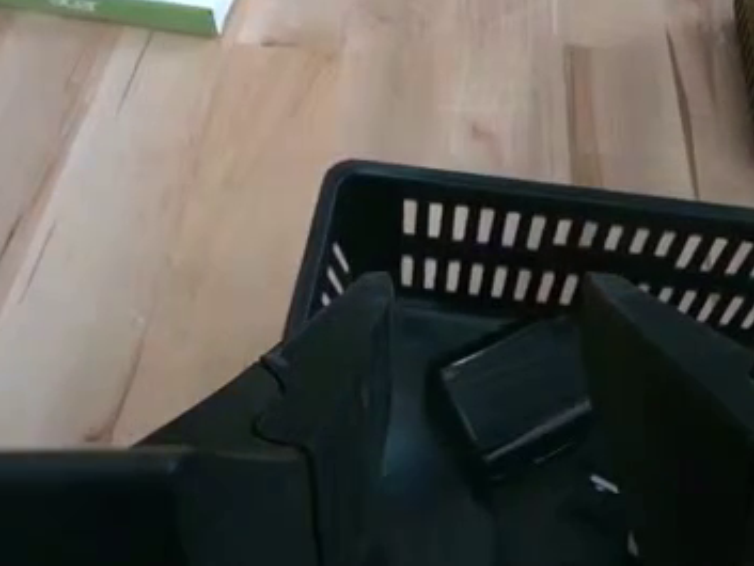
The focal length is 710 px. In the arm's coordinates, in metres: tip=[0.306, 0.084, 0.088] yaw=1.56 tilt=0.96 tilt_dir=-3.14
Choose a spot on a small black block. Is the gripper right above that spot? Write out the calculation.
Small black block: at (481, 419)
Where the gripper would land: (486, 441)
Offset right in the picture ≈ -0.001 m
Offset up in the picture ≈ 0.005 m
Picture right, in the arm's axes = (cos(yaw), sin(yaw)) = (cos(1.56), sin(1.56)) = (0.011, 1.000)
Picture up, in the arm's axes = (-sin(yaw), cos(yaw)) = (-1.000, 0.011)
Move = offset right · picture right + offset up · picture up = -0.001 · (0.011, 1.000) + 0.005 · (-1.000, 0.011) = (-0.005, -0.001) m
New position = tip + move = (0.306, 0.084) + (-0.005, -0.001) = (0.301, 0.083) m
Length of the move = √((-0.005)² + (-0.001)²) = 0.005 m
Lined up (within 0.02 m)? 0.005 < 0.02, so yes
